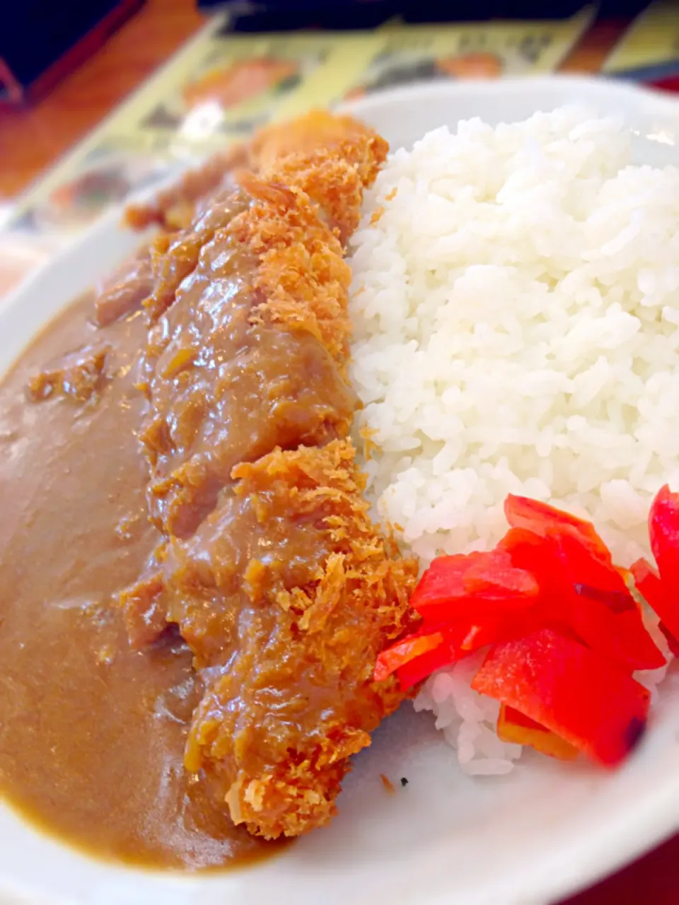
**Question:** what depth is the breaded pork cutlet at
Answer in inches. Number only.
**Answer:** 8.1

